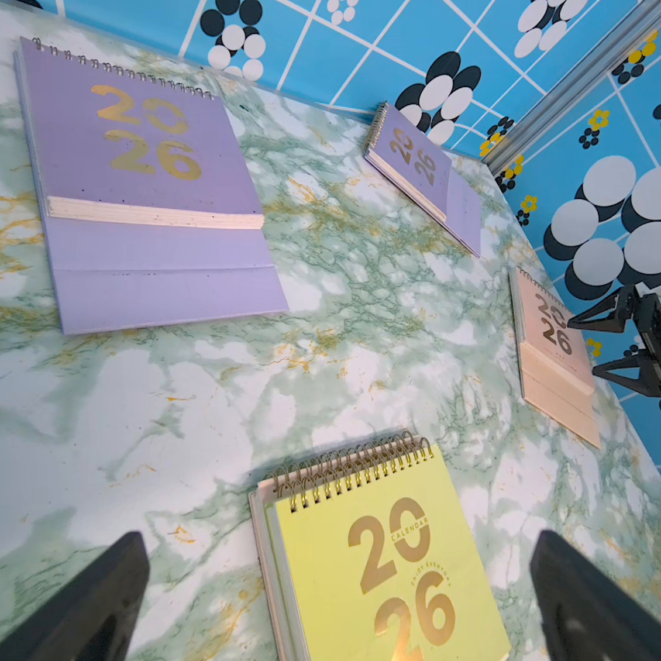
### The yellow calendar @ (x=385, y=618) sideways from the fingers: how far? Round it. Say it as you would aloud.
right: three centimetres

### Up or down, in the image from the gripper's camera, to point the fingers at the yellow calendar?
down

